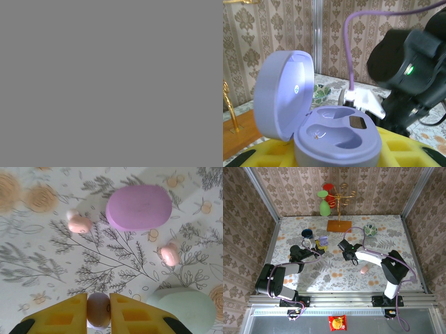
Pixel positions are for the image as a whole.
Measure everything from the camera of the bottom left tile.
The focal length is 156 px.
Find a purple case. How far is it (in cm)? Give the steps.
Location: (139, 207)
Opposite edges: (105, 209), (172, 206)
Size in pixels = √((172 − 105)² + (209 − 206)²) = 67 px
Actual size ≈ 6.0 cm
Depth = focal length × actual size / size in pixels = 156 × 6.0 / 67 = 14.0 cm
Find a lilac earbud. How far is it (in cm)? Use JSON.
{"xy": [98, 313], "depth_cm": 8.4}
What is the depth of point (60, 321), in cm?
7.2
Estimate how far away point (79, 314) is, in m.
0.07
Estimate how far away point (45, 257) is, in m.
0.15
